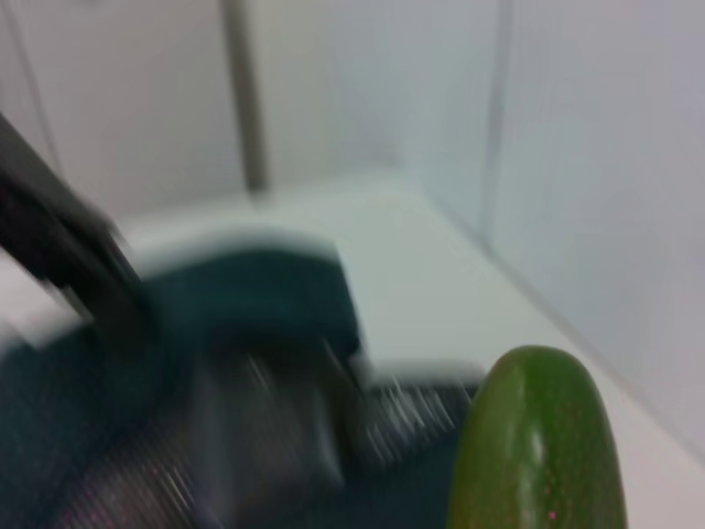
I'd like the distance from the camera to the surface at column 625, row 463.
Maybe 0.484 m.
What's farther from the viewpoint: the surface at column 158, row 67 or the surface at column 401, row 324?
The surface at column 158, row 67, I'd say.
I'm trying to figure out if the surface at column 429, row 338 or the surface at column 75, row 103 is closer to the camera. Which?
the surface at column 429, row 338
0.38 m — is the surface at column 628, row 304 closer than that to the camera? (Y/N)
N
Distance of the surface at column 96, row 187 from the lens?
About 1.292 m from the camera.
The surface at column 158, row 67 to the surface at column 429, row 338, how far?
Best guess: 0.822 m.
